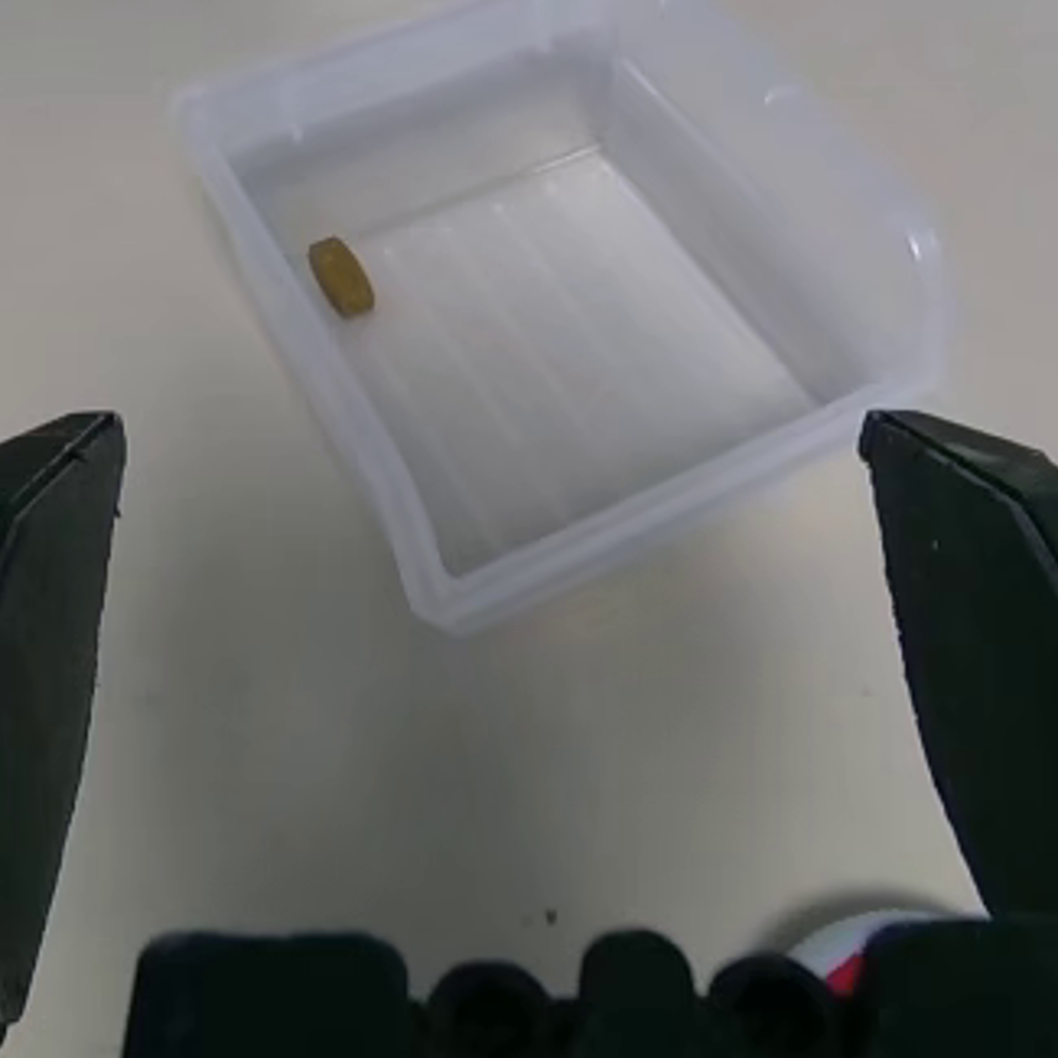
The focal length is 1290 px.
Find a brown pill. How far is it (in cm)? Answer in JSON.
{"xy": [333, 268], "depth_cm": 25.0}
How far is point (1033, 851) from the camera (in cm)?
8.8
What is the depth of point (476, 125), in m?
0.276
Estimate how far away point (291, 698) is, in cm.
21.2
